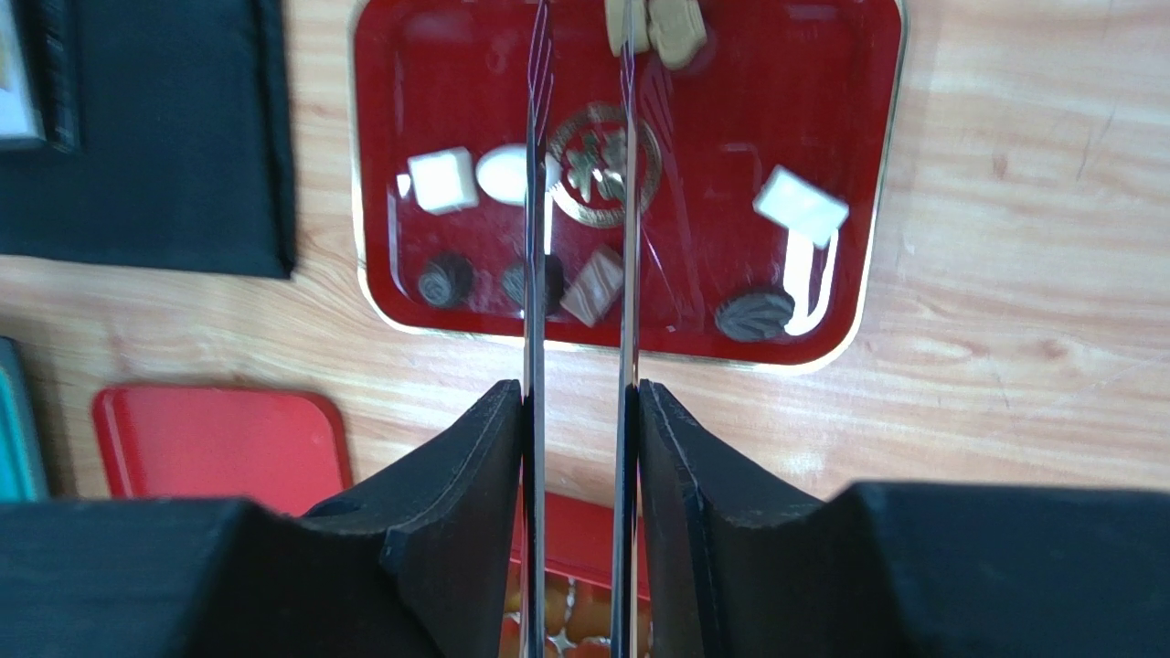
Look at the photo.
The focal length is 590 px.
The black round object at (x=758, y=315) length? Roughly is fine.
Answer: About 34 mm
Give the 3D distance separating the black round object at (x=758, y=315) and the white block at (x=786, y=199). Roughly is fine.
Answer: About 53 mm
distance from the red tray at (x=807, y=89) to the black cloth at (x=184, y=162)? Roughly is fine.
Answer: About 325 mm
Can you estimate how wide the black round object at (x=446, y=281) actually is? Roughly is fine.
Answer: About 25 mm
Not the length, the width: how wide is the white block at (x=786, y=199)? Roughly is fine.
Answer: About 21 mm
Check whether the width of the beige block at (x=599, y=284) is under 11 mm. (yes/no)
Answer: No
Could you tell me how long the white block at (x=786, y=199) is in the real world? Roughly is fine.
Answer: About 38 mm
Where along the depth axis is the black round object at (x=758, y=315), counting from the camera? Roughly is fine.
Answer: About 269 mm
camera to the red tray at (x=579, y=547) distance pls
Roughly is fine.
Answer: About 291 mm
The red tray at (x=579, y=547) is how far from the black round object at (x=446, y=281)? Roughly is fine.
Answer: About 150 mm
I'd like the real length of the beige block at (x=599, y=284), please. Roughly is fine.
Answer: About 36 mm
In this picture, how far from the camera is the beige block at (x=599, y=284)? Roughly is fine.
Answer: About 281 mm
